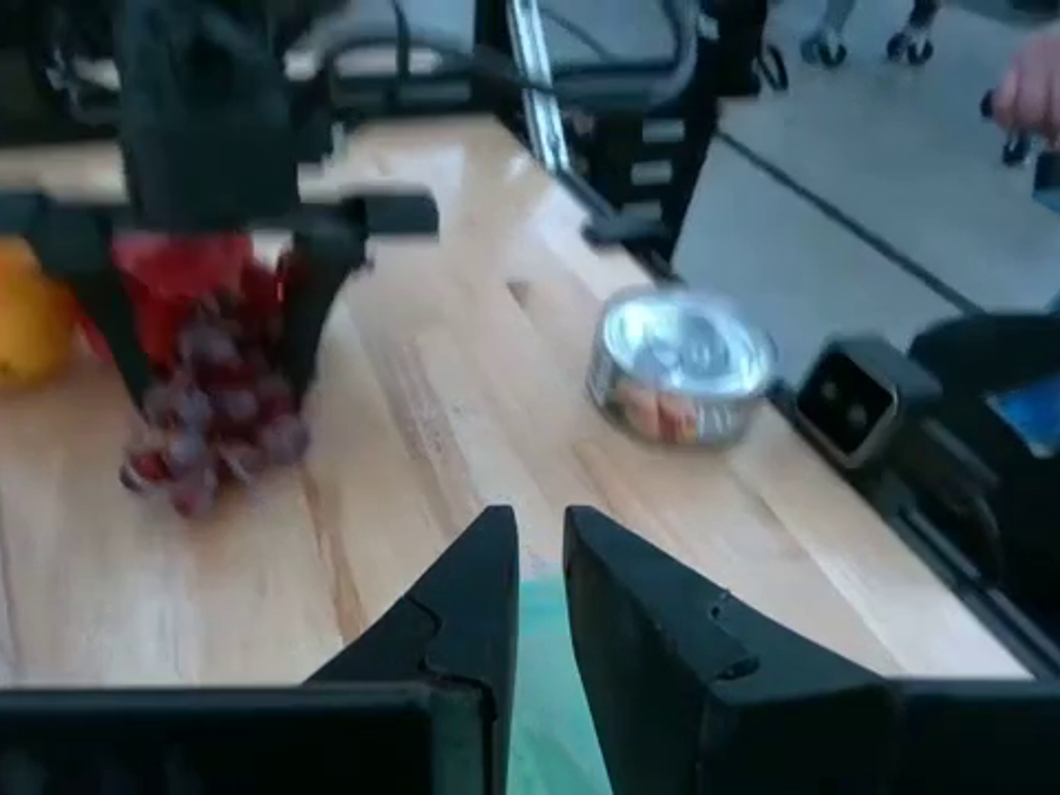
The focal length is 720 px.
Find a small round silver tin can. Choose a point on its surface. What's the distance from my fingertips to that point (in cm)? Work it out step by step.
Where the fingertips would meet: at (538, 531), depth ≈ 11.0 cm
Small round silver tin can: at (683, 361), depth ≈ 33.2 cm
Ahead = object depth - fingertip depth = 33.2 - 11.0 = 22.2 cm
Right of the fingertips ≈ 8.8 cm
Down from the fingertips ≈ -4.0 cm
Total distance = sqrt(ahead^2 + right^2 + down^2) = sqrt(22.2^2 + 8.8^2 + (-4.0)^2) = 24.2 cm
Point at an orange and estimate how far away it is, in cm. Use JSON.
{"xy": [3, 312], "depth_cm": 29.9}
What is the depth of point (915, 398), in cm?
29.4
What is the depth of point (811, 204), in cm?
254.3
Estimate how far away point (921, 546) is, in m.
0.301
